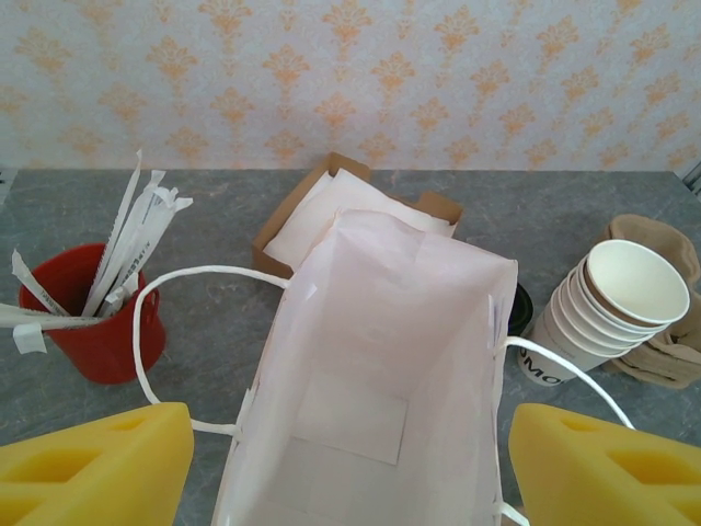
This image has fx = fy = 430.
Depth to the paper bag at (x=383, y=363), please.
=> 41.5 cm.
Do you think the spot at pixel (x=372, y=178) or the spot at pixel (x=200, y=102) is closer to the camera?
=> The spot at pixel (x=200, y=102).
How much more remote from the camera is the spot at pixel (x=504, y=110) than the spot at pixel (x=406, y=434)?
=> 20.6 cm.
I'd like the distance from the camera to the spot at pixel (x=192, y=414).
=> 43.3 cm.
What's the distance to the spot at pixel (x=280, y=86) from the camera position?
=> 57.5 cm.
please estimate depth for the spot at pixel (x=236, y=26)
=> 51.0 cm.
